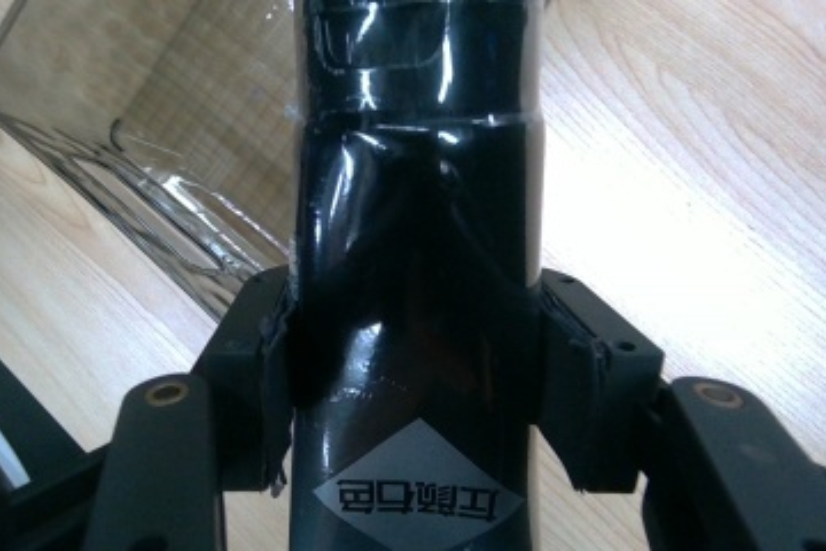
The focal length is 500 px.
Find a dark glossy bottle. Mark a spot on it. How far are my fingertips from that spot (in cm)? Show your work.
Where the fingertips would meet: at (405, 304), depth ≈ 11.2 cm
Dark glossy bottle: at (416, 269), depth ≈ 7.5 cm
Ahead = object depth - fingertip depth = 7.5 - 11.2 = -3.7 cm
Right of the fingertips ≈ -0.1 cm
Down from the fingertips ≈ -0.7 cm
Distance = sqrt(ahead^2 + right^2 + down^2) = sqrt((-3.7)^2 + (-0.1)^2 + (-0.7)^2) = 3.8 cm
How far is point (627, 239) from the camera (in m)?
0.216
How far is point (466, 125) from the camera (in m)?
0.072
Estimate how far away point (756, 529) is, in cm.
4.7
